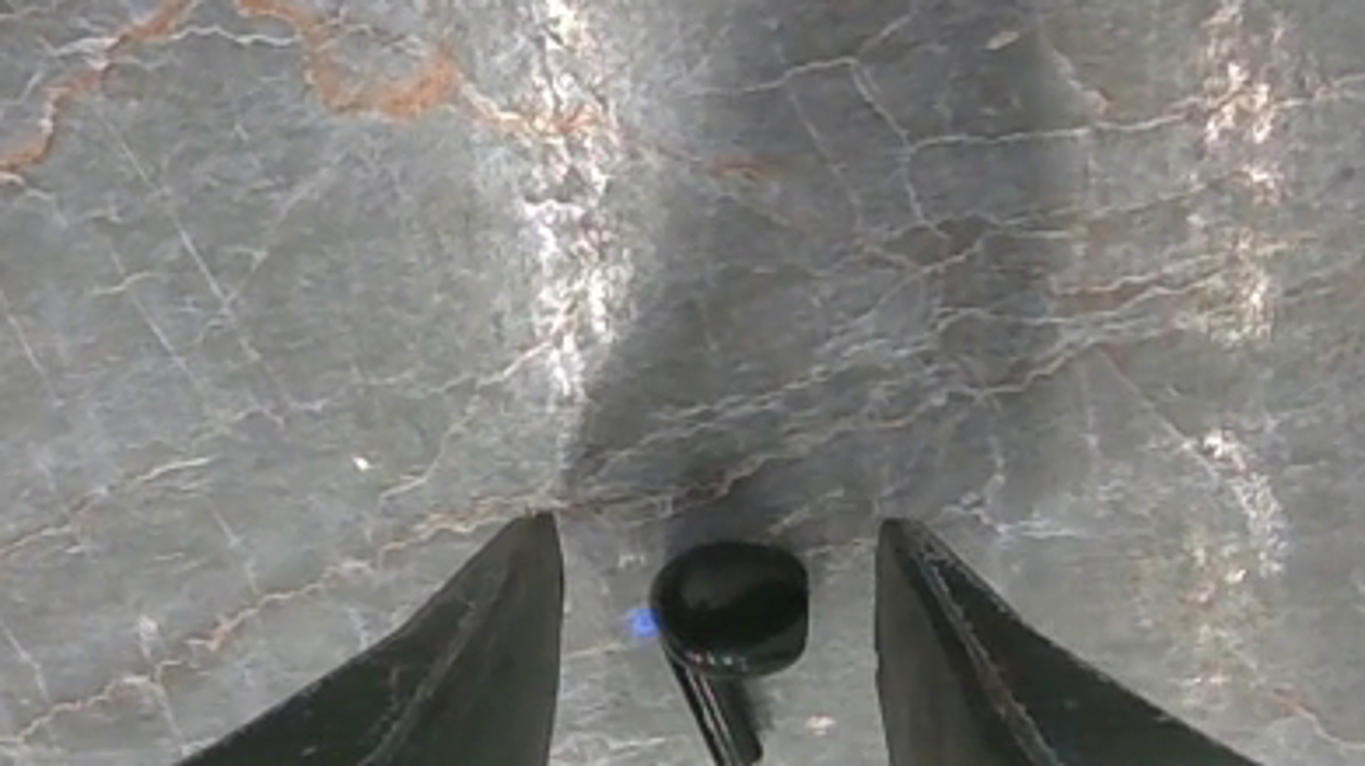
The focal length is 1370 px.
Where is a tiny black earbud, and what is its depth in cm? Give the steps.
Position in the image: (729, 603)
Edges: (670, 657), (796, 657)
Apparent size = 796 − 670 = 126 px
Physical size ≈ 1.4 cm
Distance from the camera = focal length × physical size ÷ apparent size = 1370 × 1.4 ÷ 126 = 15.2 cm
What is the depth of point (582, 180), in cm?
14.6
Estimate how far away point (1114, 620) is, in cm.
15.5
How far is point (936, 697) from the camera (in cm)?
10.2
